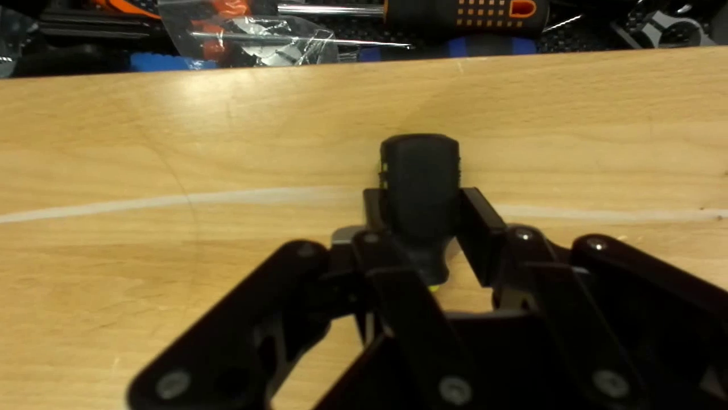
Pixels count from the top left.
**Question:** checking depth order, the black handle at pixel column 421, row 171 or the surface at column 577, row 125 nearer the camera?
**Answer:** black handle at pixel column 421, row 171

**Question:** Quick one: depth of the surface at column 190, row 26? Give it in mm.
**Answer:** 290

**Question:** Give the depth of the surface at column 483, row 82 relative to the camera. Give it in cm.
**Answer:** 19.6

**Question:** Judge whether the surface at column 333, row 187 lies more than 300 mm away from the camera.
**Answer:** No

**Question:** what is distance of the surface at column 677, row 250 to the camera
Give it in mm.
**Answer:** 198

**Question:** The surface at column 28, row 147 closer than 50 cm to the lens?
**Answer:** Yes

